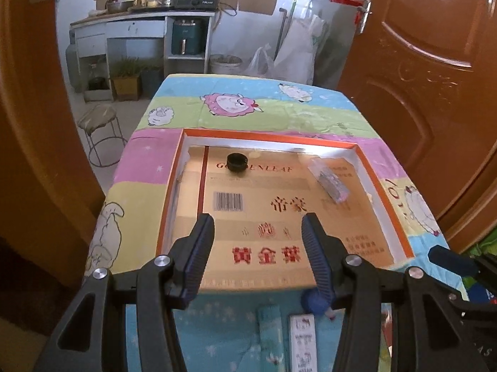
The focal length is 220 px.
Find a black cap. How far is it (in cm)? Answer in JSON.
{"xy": [237, 162], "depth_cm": 31.3}
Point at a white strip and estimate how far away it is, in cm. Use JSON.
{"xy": [303, 344], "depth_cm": 15.0}
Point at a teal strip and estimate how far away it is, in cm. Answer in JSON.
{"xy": [271, 337], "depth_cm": 15.6}
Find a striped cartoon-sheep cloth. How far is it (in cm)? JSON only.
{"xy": [272, 112], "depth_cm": 46.1}
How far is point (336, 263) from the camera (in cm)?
7.6
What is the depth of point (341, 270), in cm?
7.3
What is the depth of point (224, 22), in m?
1.634
